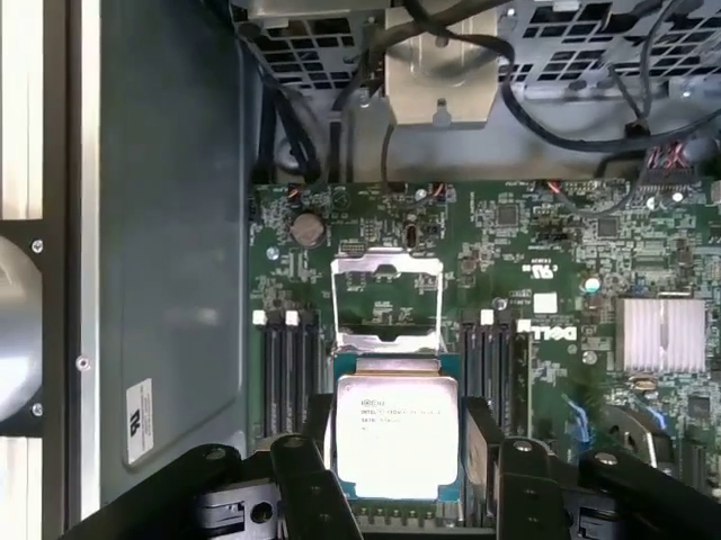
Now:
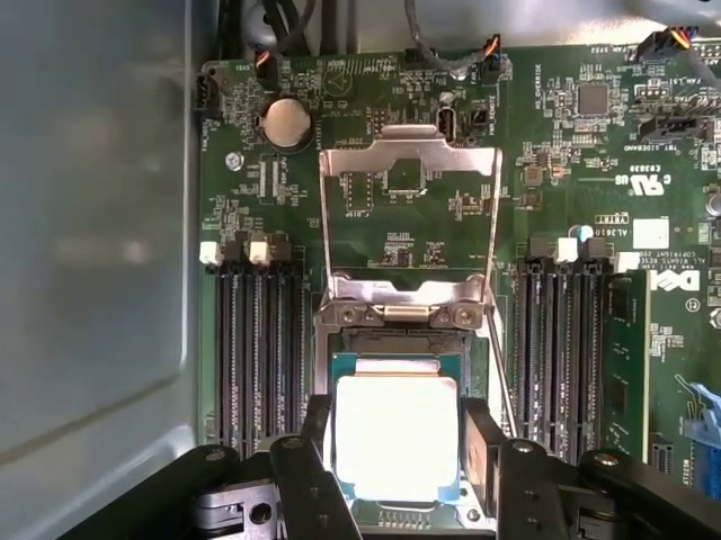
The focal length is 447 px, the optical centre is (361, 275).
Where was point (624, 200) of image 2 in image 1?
[528, 281]
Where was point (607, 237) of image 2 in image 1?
[518, 305]
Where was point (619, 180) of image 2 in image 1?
[524, 268]
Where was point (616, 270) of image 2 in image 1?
[517, 330]
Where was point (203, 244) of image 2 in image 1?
[254, 312]
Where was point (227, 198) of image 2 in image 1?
[267, 277]
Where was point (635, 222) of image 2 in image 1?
[535, 295]
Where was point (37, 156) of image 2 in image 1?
[181, 283]
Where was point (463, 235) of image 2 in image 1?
[424, 303]
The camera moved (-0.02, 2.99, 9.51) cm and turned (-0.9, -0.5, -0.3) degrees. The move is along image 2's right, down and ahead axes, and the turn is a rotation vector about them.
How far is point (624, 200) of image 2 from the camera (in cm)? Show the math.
Same point in image 1: (528, 281)
Lens distortion: small
Without the rotation = (528, 281) rotated by (0.9, 0.5, 0.3) degrees = (532, 275)
Disparity in x = 532 - 624 = -92 px
Pixels from centre = 532 - 361 = 171 px
Depth = (focal length · move right - pixels from centre · move ahead) / disparity = (447 · (-0.02) - 171 · 9.51) / (-92) = (-8.94 - 1626.21) / (-92) = -1635.15 / (-92) = 17.8 cm
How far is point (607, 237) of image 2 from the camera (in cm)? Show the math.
Same point in image 1: (518, 305)
Lens distortion: small
Without the rotation = (518, 305) rotated by (0.9, 0.5, 0.3) degrees = (522, 299)
Disparity in x = 522 - 607 = -85 px
Pixels from centre = 522 - 361 = 161 px
Depth = (focal length · move right - pixels from centre · move ahead) / disparity = (447 · (-0.02) - 161 · 9.51) / (-85) = (-8.94 - 1531.11) / (-85) = -1540.05 / (-85) = 18.1 cm
